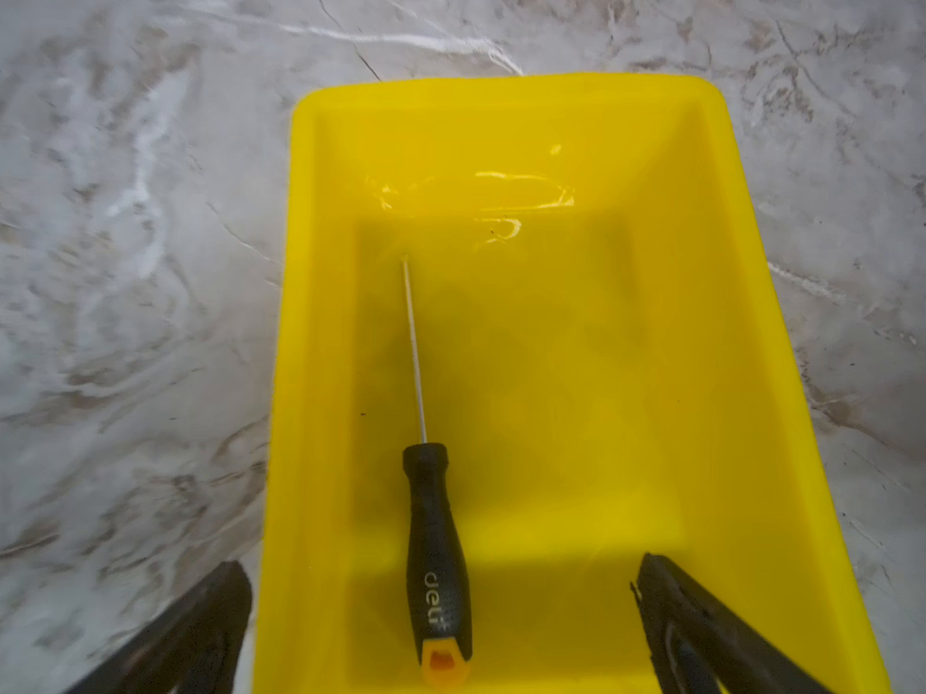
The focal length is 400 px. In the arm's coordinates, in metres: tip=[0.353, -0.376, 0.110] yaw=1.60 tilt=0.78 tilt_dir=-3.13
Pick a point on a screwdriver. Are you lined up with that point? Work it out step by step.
Screwdriver: pixel (433, 539)
Going straight down, the gripper lands at: (440, 533)
Offset right in the image ≈ -0.003 m
Offset up in the image ≈ -0.002 m
Image right, in the arm's axes = (cos(yaw), sin(yaw)) = (cos(1.60), sin(1.60)) = (-0.029, 1.000)
Image up, in the arm's axes = (-sin(yaw), cos(yaw)) = (-1.000, -0.029)
Move = offset right * image right + offset up * image up = -0.003 * (-0.029, 1.000) + (-0.002) * (-1.000, -0.029) = (0.002, -0.003) m
Goal = tip + move = (0.353, -0.376) + (0.002, -0.003) = (0.355, -0.379) m
Distance to move = sqrt(0.002^2 + (-0.003)^2) = 0.004 m
Lined up (within 0.02 m)? 0.004 < 0.02, so yes
